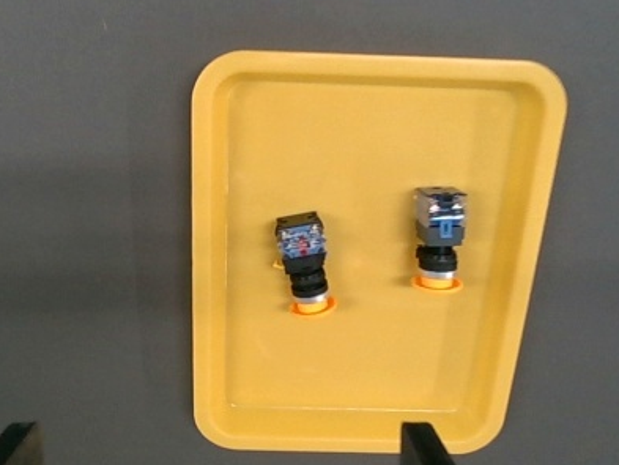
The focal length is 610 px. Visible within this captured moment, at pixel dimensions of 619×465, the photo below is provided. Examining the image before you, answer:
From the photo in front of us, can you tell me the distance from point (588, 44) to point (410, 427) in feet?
1.334

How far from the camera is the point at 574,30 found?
1.504ft

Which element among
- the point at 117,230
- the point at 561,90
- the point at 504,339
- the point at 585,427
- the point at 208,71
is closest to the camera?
the point at 208,71

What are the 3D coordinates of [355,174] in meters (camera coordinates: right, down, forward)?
(0.034, -0.045, 0.479)

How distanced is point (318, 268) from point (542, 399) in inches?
9.89

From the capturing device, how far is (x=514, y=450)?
23.00 inches

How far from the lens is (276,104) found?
0.455 m

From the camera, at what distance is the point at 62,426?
0.536m

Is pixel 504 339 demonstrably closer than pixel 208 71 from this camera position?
No

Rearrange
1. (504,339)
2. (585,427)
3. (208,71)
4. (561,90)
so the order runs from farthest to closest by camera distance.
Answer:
(585,427), (504,339), (561,90), (208,71)

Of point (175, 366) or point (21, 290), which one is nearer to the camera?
point (21, 290)

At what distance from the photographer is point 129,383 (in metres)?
0.527

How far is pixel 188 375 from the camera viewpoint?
0.529 meters

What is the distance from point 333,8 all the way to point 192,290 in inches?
9.68

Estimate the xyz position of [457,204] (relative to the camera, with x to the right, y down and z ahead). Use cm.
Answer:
(10.8, -2.1, 46.0)

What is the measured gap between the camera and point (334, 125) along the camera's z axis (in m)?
0.465

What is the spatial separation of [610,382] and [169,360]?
391 mm

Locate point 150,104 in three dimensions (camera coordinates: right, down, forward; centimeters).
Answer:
(-11.9, -9.6, 44.8)

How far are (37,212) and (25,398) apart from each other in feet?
0.583

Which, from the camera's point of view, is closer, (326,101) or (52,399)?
(326,101)

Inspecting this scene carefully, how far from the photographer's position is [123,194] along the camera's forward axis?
0.469 metres

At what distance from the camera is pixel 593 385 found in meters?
0.566

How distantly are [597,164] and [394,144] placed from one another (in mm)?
161
